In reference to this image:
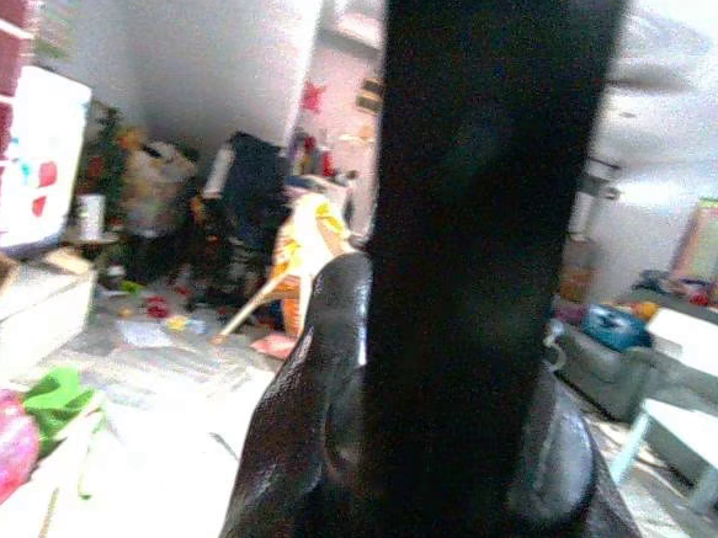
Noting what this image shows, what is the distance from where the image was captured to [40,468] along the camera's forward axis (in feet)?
2.676

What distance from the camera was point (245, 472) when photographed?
0.205ft

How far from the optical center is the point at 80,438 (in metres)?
0.932

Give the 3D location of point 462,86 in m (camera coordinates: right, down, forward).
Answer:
(0.012, -0.020, 0.056)

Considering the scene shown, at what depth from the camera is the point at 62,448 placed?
0.873 meters

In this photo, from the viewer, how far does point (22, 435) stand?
30.13 inches

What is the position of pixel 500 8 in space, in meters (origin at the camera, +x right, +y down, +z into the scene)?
(0.015, -0.028, 0.054)

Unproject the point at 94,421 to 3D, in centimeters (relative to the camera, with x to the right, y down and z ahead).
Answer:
(-50.4, 29.1, 96.1)

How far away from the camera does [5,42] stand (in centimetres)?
35.2

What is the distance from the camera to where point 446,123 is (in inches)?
2.26

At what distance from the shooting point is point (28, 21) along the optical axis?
373mm

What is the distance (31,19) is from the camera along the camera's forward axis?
37.6 centimetres
